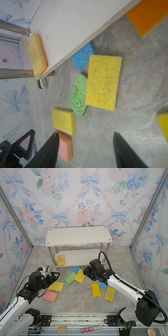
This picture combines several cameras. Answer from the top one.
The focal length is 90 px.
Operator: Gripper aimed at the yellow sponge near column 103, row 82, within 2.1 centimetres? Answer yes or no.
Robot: no
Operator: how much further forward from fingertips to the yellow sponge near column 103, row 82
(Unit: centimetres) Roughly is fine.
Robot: 14 centimetres
